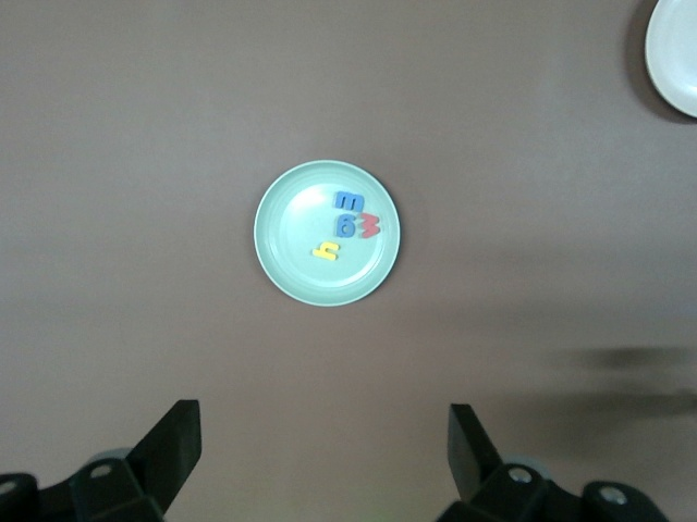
Query: From fingertips to the green plate at pixel (328, 222), what's the distance? No need to be exact.
Result: 447 mm
